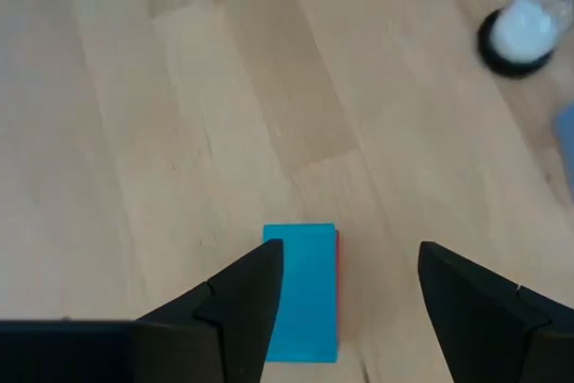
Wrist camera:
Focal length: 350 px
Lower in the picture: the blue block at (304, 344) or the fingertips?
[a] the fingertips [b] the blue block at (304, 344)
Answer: b
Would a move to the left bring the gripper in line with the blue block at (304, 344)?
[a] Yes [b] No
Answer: a
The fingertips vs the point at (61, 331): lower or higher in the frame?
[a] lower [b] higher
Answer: b
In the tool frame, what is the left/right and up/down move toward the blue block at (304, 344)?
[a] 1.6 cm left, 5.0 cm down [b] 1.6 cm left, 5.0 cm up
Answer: a
